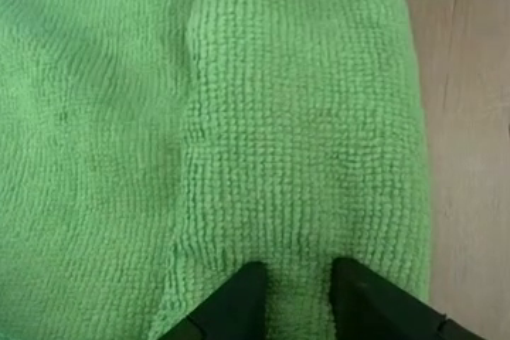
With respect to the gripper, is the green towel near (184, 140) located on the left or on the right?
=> left
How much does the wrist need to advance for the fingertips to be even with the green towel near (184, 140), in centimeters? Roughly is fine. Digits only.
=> 2
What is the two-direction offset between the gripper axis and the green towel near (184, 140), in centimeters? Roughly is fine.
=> 3 to the left; 3 up
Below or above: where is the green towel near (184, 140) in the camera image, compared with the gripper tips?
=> above
